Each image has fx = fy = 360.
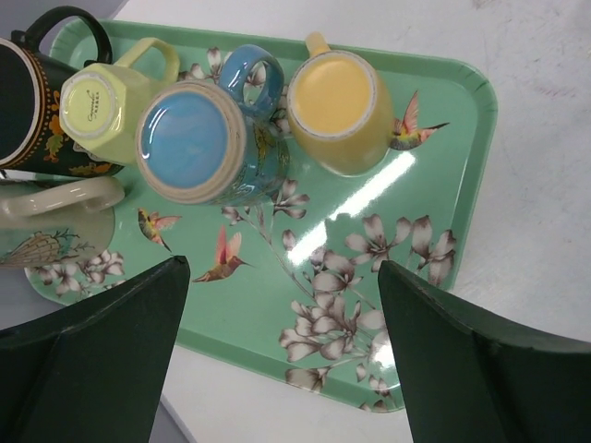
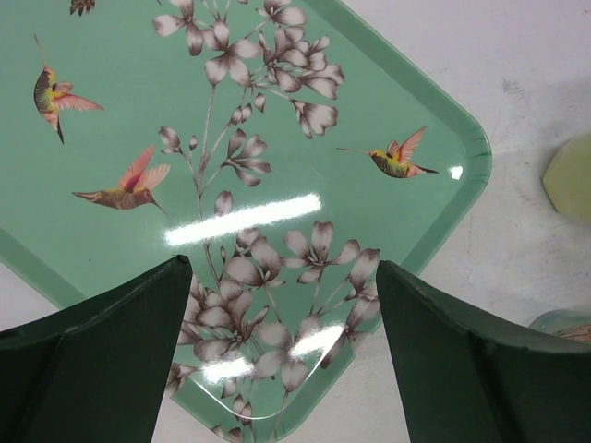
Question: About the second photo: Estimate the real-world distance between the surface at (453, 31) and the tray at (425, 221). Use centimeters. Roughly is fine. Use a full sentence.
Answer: The actual distance between the surface at (453, 31) and the tray at (425, 221) is close to 16 cm.

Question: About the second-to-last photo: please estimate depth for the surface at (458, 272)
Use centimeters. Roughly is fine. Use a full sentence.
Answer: Along the camera's viewing axis, the surface at (458, 272) is 31 cm out.

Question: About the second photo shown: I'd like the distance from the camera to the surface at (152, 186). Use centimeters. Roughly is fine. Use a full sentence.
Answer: The surface at (152, 186) sits 27 cm from the camera.

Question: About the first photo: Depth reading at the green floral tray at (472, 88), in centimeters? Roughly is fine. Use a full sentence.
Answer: Seen from the camera, the green floral tray at (472, 88) lies at a depth of 30 cm.

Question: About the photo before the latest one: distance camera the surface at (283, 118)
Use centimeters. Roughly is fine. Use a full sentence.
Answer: The camera depth at the surface at (283, 118) is 34 cm.

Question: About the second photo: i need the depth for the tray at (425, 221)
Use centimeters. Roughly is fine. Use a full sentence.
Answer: Along the camera's viewing axis, the tray at (425, 221) is 29 cm out.

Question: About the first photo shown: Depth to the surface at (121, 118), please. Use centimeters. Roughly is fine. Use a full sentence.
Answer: Relative to the camera, the surface at (121, 118) sits at a depth of 26 cm.

